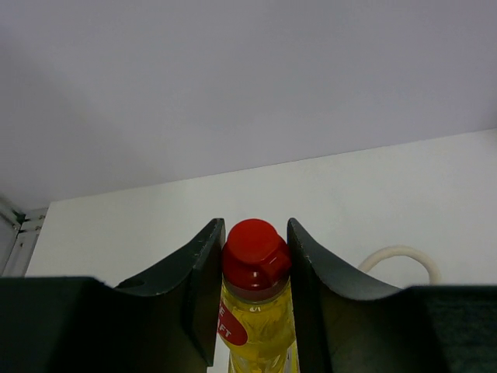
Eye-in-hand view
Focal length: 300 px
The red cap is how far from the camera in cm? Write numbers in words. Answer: twelve centimetres
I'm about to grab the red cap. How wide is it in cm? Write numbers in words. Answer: three centimetres
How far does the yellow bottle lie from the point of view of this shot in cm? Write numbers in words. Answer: thirteen centimetres
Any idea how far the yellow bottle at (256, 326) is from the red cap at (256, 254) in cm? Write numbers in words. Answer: four centimetres
